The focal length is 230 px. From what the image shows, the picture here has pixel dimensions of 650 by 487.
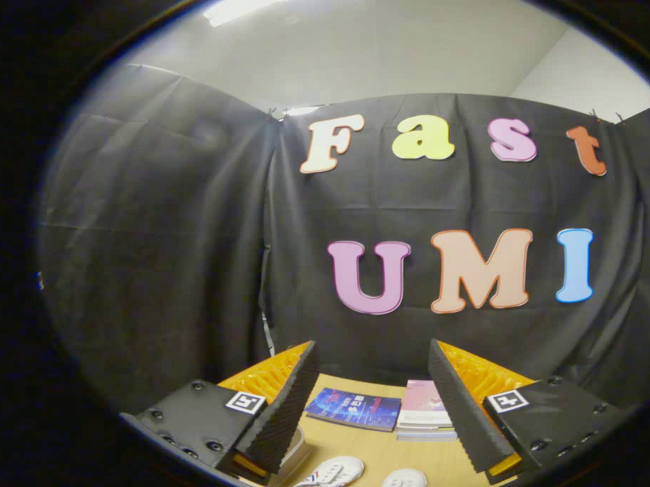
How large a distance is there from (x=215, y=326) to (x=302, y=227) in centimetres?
61.6

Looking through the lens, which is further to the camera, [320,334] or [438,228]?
[320,334]

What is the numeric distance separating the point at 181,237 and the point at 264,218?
454mm

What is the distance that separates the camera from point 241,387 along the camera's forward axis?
84mm

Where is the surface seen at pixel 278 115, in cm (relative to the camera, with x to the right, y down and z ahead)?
(-35.4, -92.2, 125.9)

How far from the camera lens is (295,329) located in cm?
98.9

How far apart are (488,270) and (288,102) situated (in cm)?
153.9

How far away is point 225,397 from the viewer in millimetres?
67

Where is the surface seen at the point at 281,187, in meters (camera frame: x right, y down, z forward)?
(-0.227, -0.311, 1.113)

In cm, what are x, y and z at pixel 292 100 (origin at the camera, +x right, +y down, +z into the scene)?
(-27.9, -104.4, 122.0)

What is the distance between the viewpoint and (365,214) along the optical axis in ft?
2.88

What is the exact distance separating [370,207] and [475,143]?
0.53 meters

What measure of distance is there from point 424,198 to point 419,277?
328 millimetres

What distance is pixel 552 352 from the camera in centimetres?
43.1

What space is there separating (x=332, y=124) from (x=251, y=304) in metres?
1.05

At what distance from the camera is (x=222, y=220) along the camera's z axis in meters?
0.93

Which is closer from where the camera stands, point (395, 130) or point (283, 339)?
point (395, 130)

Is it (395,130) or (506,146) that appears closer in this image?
(506,146)

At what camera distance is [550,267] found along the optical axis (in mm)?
499

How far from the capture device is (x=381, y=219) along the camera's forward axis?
84.1 centimetres

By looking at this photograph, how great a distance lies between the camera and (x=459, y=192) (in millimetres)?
703
